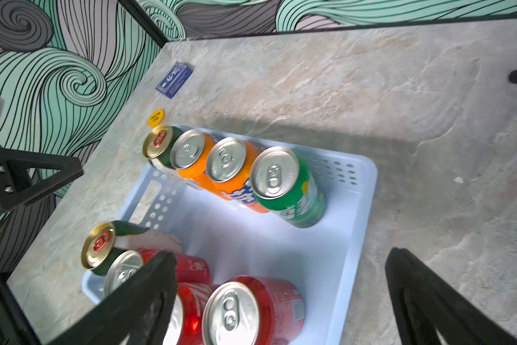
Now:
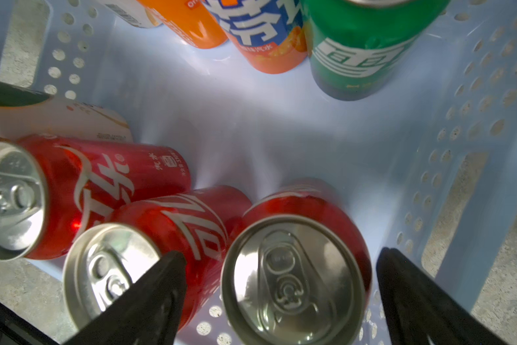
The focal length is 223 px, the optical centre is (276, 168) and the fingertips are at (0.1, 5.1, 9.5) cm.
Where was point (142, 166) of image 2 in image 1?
[183, 267]
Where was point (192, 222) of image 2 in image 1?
[200, 296]
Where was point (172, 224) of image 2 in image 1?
[192, 296]
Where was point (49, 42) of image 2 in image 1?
[155, 200]
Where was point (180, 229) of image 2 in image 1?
[195, 299]
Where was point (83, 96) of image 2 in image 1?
[162, 227]
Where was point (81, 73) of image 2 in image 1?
[164, 214]
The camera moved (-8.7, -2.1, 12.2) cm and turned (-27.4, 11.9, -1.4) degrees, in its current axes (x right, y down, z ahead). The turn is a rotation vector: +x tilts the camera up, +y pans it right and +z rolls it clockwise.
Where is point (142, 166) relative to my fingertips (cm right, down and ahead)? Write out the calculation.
Match in image 1: (183, 267)
Lens distortion: small, but non-square pixels can throw off triangulation
Estimated depth ~ 16.4 cm
Right of the camera ~ -10.0 cm
Down from the camera ~ -0.1 cm
From the fingertips = (right, down, depth) - fingertips = (-10.0, -0.1, 16.4) - (0.1, 5.1, 9.5) = (-10.1, -5.2, 6.9) cm
If I closed now, would that point be between the fingertips? no
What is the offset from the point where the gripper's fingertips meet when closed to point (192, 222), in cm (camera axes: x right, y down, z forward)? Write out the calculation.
Match in image 1: (200, 296)
Lens distortion: small, but non-square pixels can throw off triangulation
Estimated depth ~ 12.7 cm
Right of the camera ~ -4.8 cm
Down from the camera ~ 2.9 cm
From the fingertips = (right, down, depth) - fingertips = (-4.8, 2.9, 12.7) - (0.1, 5.1, 9.5) = (-4.9, -2.2, 3.2) cm
If I closed now, would that point be between the fingertips? no
